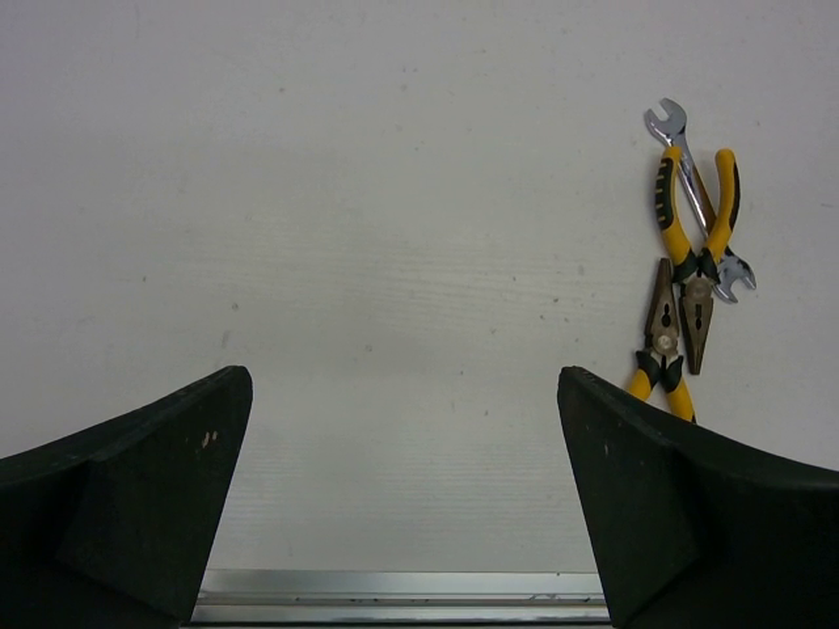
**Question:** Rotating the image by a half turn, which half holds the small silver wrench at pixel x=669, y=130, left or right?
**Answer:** left

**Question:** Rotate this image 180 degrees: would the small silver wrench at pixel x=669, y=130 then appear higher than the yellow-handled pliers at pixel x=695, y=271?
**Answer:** no

